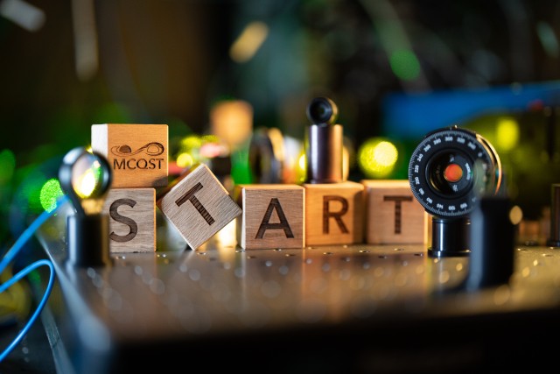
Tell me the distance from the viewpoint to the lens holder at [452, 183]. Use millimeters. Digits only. 577
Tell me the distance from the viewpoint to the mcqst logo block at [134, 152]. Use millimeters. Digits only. 620
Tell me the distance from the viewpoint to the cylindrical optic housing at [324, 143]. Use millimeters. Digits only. 671
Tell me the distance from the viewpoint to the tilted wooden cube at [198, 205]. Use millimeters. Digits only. 613
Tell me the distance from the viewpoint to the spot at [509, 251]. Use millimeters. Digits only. 495
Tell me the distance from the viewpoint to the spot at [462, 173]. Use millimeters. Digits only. 571
